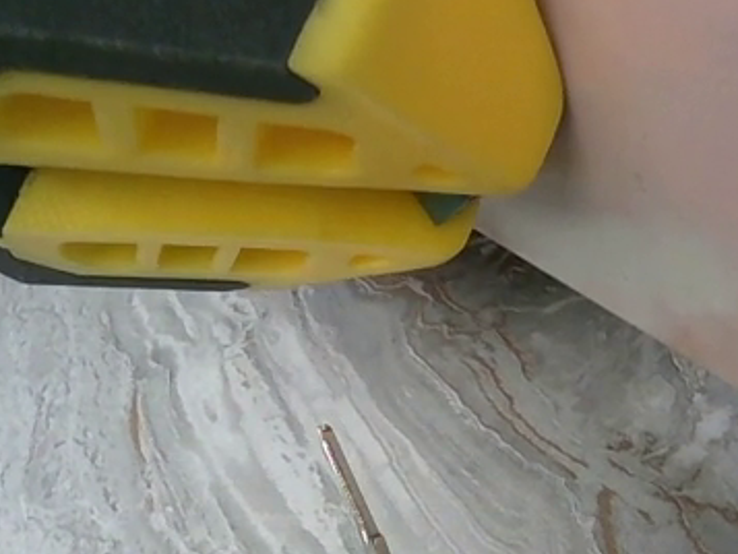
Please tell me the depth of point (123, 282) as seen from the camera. 12.4 centimeters
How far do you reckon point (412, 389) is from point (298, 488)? 3.7 centimeters
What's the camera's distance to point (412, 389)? 20.0 centimeters
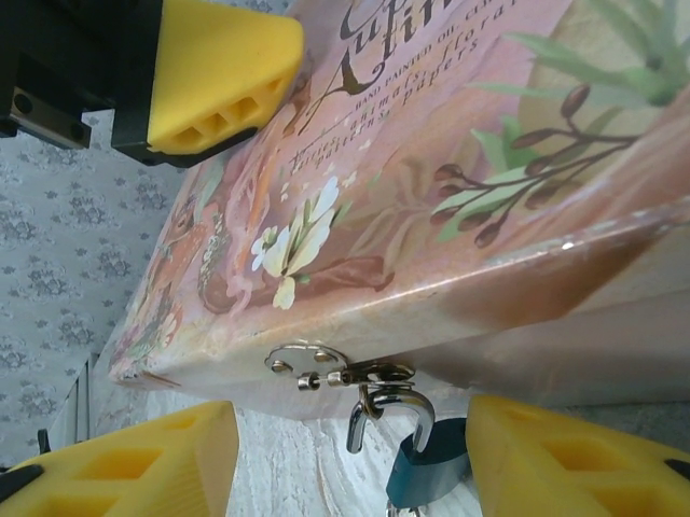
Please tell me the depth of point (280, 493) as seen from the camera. 19.2 centimeters
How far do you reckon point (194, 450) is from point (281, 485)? 14.3 centimeters
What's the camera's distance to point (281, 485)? 19.4 centimeters
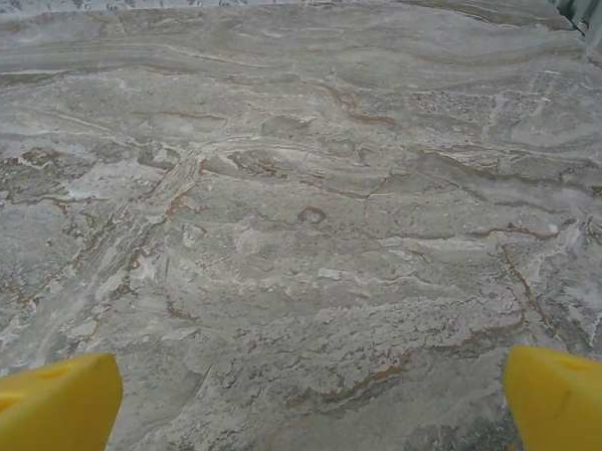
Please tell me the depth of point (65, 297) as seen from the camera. 18.1 centimeters
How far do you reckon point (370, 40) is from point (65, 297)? 28.9 centimeters
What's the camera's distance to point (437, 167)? 22.6 centimeters
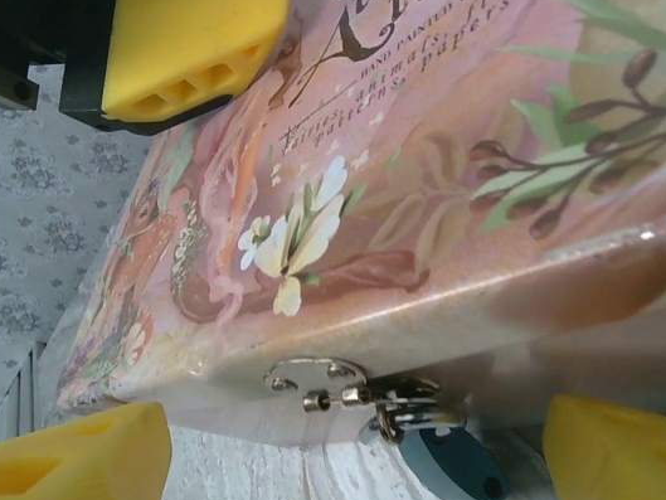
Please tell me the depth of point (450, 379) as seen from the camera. 9.3 centimeters
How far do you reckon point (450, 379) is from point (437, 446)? 3.1 centimeters
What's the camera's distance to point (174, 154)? 18.6 centimeters
